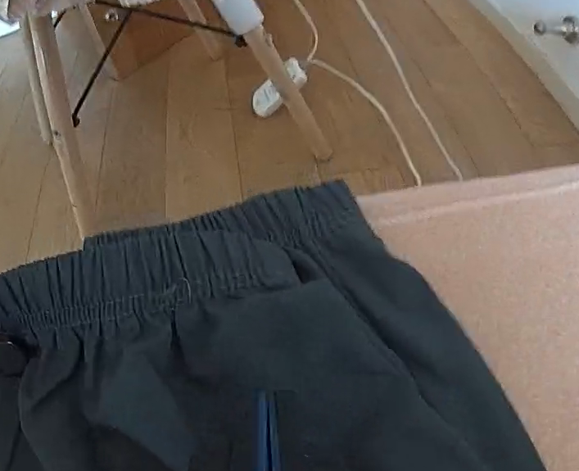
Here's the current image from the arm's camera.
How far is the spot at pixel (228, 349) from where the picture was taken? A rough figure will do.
16 centimetres.
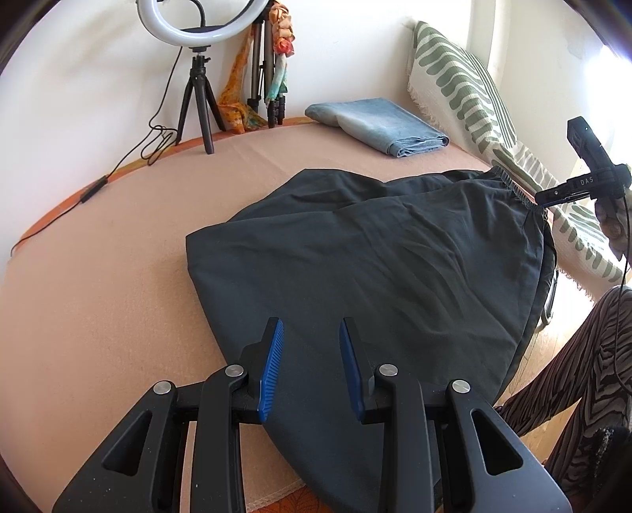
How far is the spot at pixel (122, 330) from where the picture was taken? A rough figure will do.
15 centimetres.
